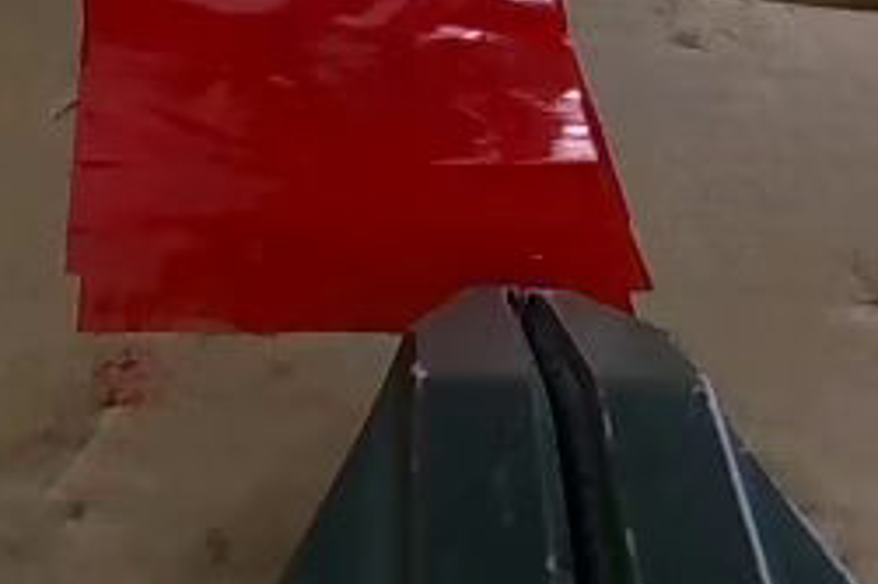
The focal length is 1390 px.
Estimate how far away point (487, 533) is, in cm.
7.0
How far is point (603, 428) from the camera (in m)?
0.078
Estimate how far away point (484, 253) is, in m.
0.111
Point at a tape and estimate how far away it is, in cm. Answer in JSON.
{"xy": [344, 127], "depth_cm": 11.8}
